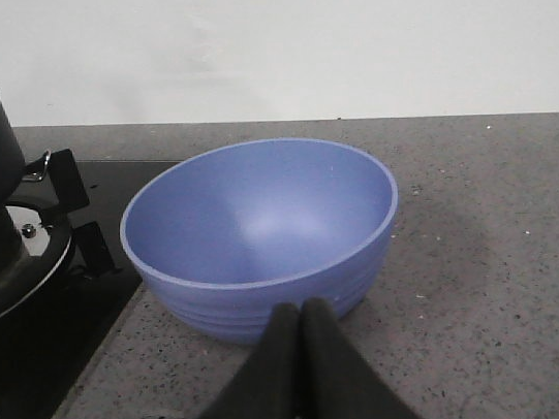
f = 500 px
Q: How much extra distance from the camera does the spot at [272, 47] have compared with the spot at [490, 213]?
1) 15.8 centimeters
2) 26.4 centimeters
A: 1
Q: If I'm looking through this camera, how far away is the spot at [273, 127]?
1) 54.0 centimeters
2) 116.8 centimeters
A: 1
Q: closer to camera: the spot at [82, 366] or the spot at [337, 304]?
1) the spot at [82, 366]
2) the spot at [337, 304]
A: 2
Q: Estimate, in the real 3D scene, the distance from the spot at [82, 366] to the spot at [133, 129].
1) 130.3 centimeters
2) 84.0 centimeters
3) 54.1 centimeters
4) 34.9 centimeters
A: 4
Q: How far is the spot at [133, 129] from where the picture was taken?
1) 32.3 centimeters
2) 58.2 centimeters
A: 2
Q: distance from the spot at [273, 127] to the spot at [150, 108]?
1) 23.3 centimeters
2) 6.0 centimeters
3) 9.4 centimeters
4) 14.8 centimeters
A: 4
